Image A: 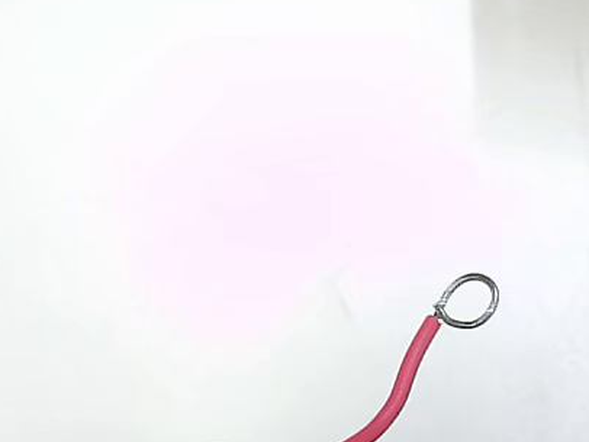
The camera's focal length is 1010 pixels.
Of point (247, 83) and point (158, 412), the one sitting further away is point (247, 83).
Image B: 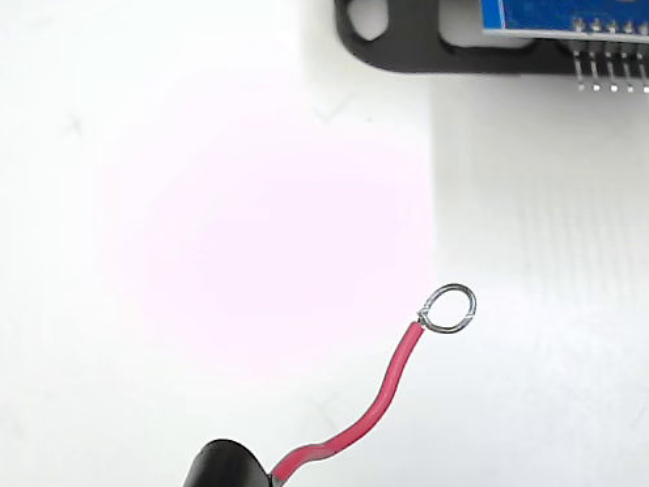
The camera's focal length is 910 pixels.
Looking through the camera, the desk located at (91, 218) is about 332 mm away.
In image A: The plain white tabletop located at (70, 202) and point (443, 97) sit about 108 mm from each other.
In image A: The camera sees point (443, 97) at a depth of 276 mm.
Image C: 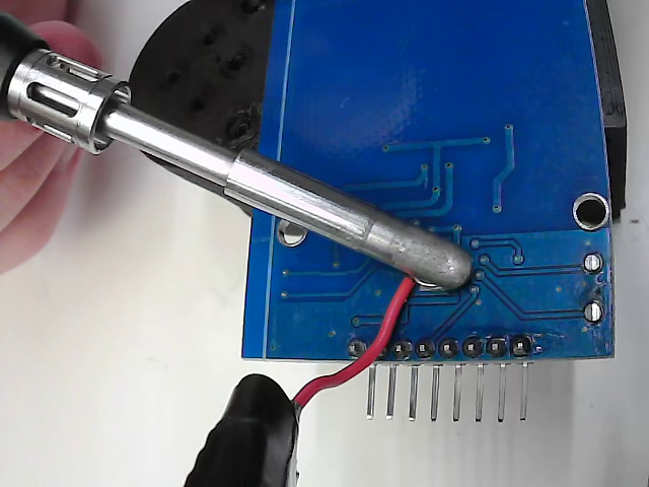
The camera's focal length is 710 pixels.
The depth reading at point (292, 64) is 180 mm.
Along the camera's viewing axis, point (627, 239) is 211 mm out.
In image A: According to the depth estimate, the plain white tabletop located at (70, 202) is 276 mm from the camera.
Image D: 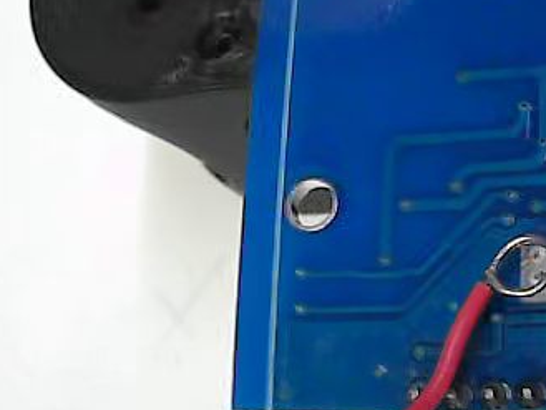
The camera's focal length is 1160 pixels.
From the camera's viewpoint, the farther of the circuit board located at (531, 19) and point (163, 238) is point (163, 238).
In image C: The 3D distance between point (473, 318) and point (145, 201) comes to 190 mm.
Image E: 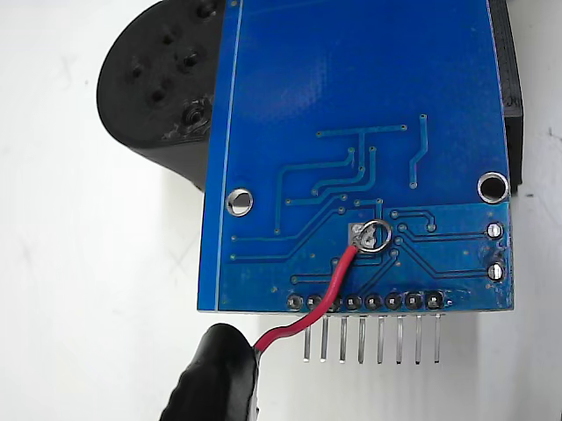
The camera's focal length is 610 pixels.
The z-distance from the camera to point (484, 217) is 145 mm.
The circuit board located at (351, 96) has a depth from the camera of 167 mm.
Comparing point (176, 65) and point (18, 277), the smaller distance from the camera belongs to point (176, 65).
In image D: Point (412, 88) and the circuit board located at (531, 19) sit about 21 mm from each other.
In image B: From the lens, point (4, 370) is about 302 mm away.
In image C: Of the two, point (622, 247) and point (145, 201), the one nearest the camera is point (622, 247).
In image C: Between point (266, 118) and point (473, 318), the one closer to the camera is point (473, 318).
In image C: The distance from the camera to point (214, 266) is 270 mm.
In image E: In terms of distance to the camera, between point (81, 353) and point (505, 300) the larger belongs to point (81, 353).
